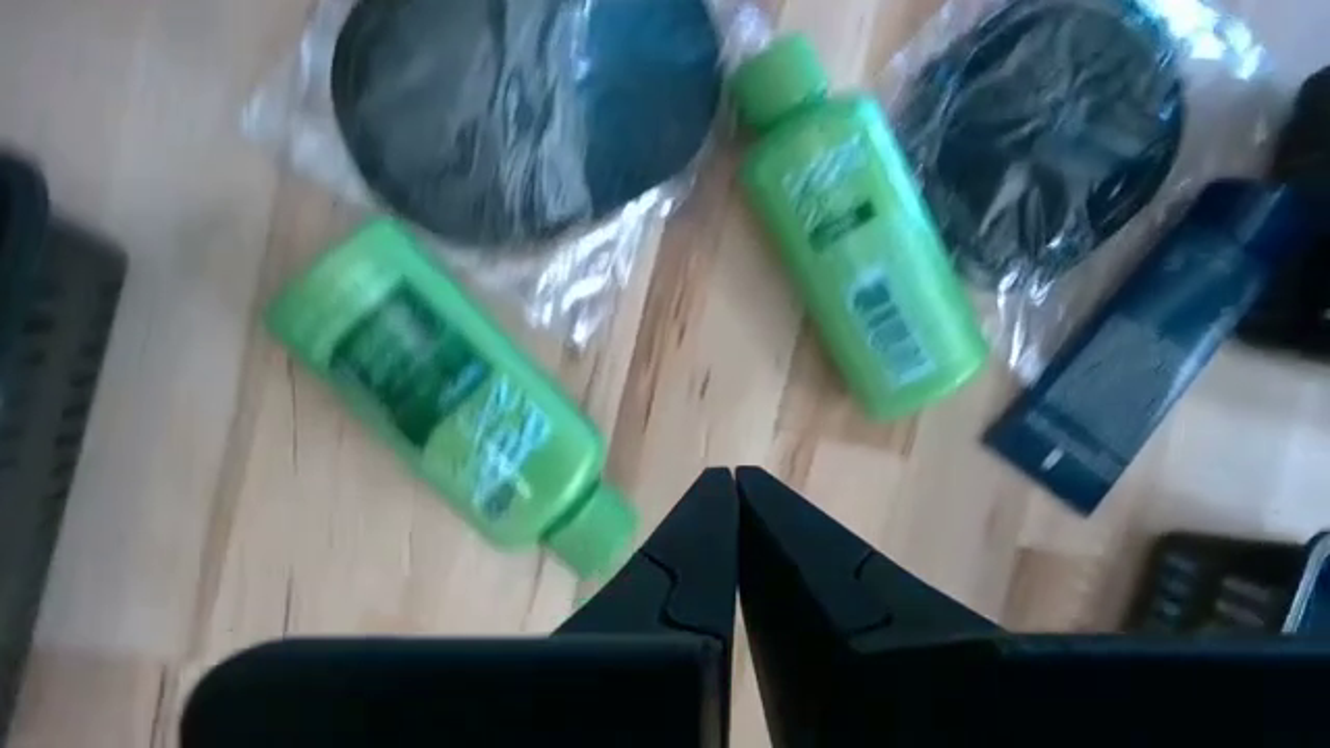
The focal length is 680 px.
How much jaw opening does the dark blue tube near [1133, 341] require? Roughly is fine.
roughly 4 centimeters
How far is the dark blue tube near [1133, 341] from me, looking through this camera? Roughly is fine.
Roughly 19 centimeters from the viewpoint.
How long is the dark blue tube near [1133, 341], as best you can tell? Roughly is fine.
I make the dark blue tube near [1133, 341] about 10 centimeters.
